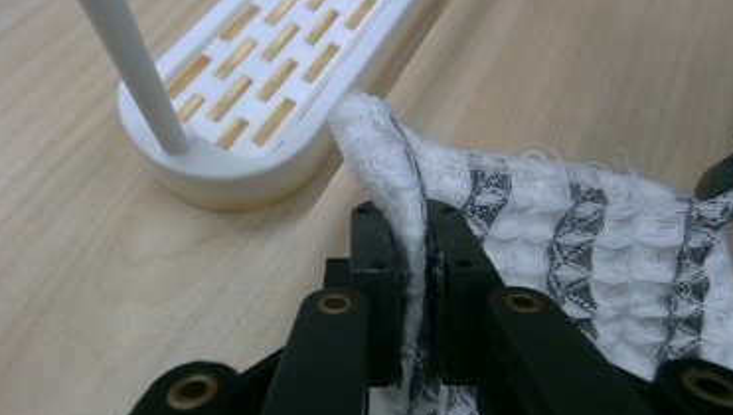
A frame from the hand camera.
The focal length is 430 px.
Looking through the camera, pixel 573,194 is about 4.8in away.
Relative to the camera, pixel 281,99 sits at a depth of 5.8in.
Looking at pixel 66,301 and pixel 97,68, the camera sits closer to pixel 66,301.
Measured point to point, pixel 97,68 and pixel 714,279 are 8.6in apart.
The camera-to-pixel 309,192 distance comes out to 6.0in.
